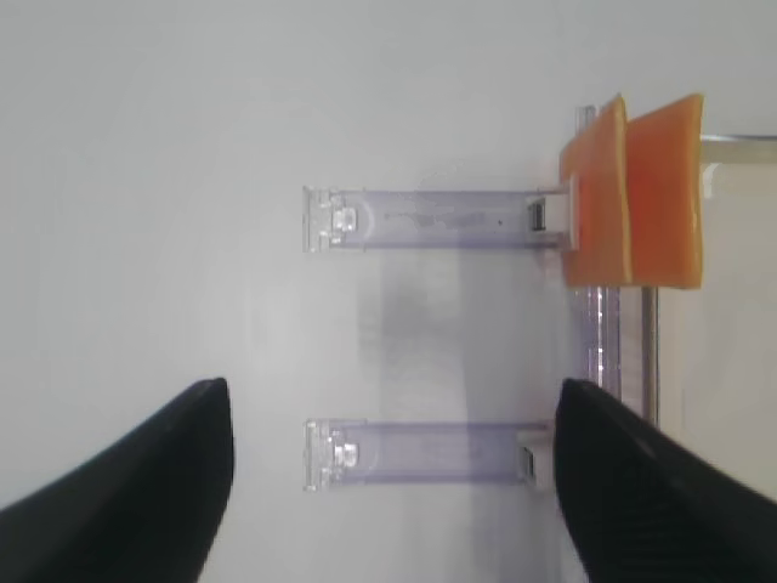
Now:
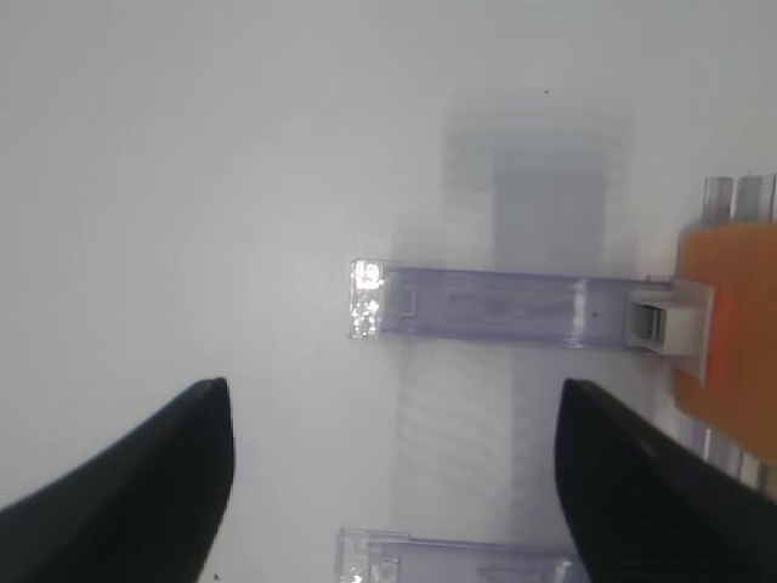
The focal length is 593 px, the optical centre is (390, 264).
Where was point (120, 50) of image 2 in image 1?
[104, 32]
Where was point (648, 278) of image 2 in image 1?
[539, 189]
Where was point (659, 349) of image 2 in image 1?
[545, 232]
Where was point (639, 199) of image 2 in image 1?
[526, 128]
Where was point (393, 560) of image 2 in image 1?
[354, 442]
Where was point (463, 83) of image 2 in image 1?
[383, 45]
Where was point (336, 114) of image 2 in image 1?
[284, 74]
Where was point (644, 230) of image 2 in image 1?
[532, 152]
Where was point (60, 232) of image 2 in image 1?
[54, 183]
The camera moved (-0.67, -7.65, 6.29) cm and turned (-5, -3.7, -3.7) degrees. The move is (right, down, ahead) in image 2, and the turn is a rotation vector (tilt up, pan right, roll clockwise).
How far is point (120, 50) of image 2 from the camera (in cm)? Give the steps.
Same point in image 1: (104, 32)
Lens distortion: small
Without the rotation = (104, 32) rotated by (5, 3.7, 3.7) degrees = (157, -40)
Shift in y = -40 − 50 = -90 px
Pixels from centre = -40 − 264 = -304 px
Depth = (focal length × move down − pixels from centre × move ahead) ÷ shift = (593 × (-7.65) − (-304) × 6.29) ÷ (-90) = (-4536.45 − (-1912.16)) ÷ (-90) = -2624.29 ÷ (-90) = 29.2 cm
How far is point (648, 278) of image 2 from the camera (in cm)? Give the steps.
Same point in image 1: (539, 189)
Lens distortion: small
Without the rotation = (539, 189) rotated by (5, 3.7, 3.7) degrees = (589, 145)
Shift in y = 145 − 278 = -133 px
Pixels from centre = 145 − 264 = -119 px
Depth = (focal length × move down − pixels from centre × move ahead) ÷ shift = (593 × (-7.65) − (-119) × 6.29) ÷ (-133) = (-4536.45 − (-748.51)) ÷ (-133) = -3787.94 ÷ (-133) = 28.5 cm
